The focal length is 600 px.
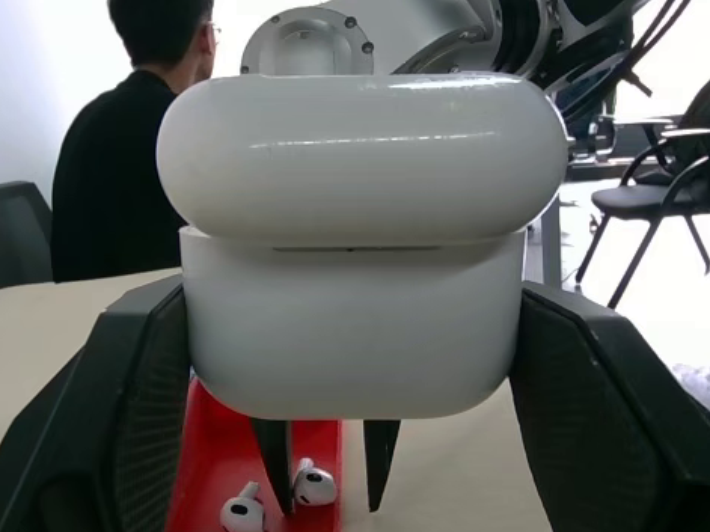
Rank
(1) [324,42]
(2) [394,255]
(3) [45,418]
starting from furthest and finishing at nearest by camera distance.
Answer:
(1) [324,42], (2) [394,255], (3) [45,418]

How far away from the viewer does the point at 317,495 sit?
24.9 centimetres

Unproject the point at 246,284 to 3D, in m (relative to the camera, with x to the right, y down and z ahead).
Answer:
(-0.015, 0.003, 0.083)

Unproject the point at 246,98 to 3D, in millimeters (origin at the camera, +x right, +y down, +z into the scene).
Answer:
(-14, -22, 77)

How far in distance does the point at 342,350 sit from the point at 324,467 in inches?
8.38

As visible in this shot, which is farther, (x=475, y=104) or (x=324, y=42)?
(x=324, y=42)

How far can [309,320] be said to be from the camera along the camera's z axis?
8.4cm

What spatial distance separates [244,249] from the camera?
82mm

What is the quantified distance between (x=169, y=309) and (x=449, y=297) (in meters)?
0.039

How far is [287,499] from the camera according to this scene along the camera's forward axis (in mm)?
221

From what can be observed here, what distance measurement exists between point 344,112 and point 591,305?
0.043 m

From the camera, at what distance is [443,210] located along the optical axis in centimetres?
7.7

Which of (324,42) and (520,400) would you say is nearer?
(520,400)

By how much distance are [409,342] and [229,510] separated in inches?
7.50

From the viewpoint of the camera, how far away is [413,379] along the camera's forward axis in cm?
8.6

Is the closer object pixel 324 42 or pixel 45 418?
pixel 45 418

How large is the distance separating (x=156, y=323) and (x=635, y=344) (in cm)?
6.0

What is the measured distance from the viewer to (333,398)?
8.8cm

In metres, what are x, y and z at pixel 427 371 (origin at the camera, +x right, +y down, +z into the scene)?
(0.010, 0.015, 0.086)

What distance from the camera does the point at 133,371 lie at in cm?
6.7

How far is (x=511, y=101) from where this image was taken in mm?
77

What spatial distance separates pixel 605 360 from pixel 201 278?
54 mm

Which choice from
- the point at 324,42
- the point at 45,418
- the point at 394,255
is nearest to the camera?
the point at 45,418
